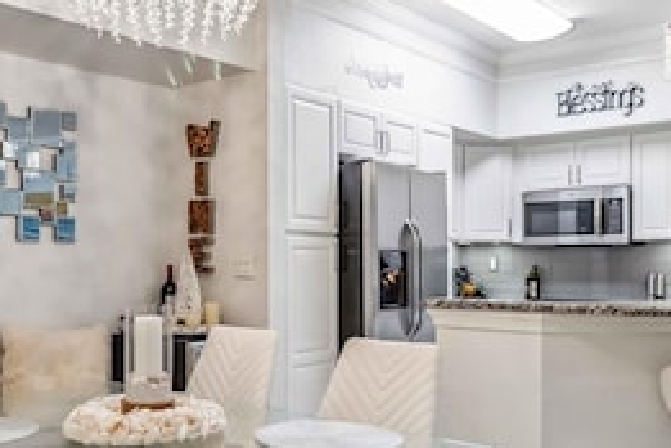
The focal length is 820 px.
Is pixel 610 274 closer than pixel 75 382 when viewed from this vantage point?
No

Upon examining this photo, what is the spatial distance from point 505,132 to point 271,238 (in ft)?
9.27

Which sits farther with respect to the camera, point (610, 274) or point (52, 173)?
point (610, 274)

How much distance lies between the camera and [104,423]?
6.60ft

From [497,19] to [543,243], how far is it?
6.51 ft

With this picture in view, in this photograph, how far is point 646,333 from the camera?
2996mm

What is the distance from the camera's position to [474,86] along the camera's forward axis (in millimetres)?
5999

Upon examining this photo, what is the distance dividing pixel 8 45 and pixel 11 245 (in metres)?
0.87

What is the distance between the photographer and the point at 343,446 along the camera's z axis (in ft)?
6.60

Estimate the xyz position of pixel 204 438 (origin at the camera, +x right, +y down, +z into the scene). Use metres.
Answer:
(-0.35, 0.57, 2.10)

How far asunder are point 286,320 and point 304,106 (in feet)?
3.67

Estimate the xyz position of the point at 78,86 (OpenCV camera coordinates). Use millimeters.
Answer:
(-1241, -656, 3895)

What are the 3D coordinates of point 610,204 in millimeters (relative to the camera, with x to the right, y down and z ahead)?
(1922, -121, 6001)

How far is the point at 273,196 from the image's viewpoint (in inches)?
160

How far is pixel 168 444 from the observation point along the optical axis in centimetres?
202

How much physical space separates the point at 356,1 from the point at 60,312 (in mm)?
2364

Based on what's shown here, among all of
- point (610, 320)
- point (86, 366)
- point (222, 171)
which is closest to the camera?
point (610, 320)

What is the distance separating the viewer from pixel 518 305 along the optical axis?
2.97 meters

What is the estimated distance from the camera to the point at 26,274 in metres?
3.62

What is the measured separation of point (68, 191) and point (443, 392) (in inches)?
77.3

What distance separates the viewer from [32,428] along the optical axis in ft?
7.26

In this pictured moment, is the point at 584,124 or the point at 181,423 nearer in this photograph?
the point at 181,423

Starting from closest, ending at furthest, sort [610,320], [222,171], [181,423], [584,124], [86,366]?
[181,423] → [610,320] → [86,366] → [222,171] → [584,124]
